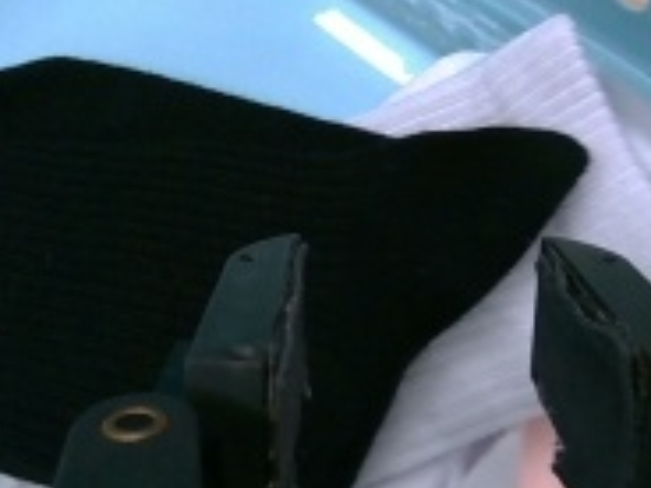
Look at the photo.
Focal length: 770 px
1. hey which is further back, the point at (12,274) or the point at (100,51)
the point at (100,51)
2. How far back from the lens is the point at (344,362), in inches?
approximately 5.4 inches
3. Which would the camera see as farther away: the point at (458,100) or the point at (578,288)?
the point at (458,100)
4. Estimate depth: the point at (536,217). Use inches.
approximately 5.5 inches
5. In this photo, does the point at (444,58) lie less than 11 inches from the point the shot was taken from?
yes
